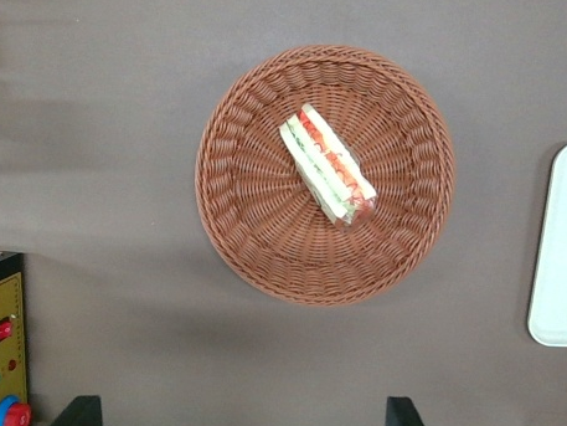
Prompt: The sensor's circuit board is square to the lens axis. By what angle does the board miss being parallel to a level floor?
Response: 8 degrees.

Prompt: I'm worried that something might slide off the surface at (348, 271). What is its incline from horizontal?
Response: 47 degrees.

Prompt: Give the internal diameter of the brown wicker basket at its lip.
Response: 274 millimeters.

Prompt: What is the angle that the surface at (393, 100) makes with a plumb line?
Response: 30 degrees.

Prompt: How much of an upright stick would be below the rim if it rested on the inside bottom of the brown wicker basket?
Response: 47 millimeters.

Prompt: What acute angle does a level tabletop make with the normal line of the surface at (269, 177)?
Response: 89 degrees.

